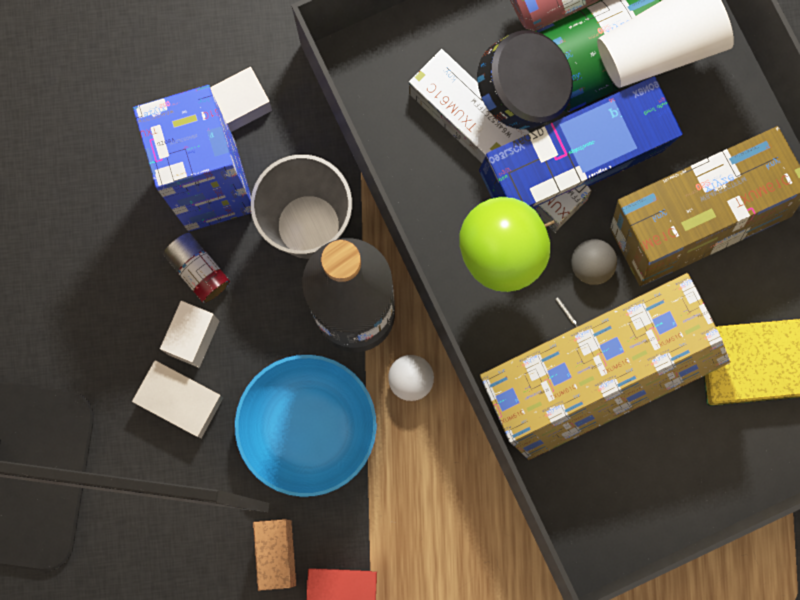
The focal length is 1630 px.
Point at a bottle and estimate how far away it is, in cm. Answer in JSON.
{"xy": [350, 294], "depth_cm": 132.9}
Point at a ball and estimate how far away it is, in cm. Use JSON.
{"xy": [594, 262], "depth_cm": 152.1}
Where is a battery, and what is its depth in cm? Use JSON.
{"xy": [196, 267], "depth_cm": 153.7}
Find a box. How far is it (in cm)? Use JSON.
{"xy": [194, 158], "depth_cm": 138.2}
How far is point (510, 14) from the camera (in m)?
1.600
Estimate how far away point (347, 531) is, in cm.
153.2
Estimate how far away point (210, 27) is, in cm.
160.5
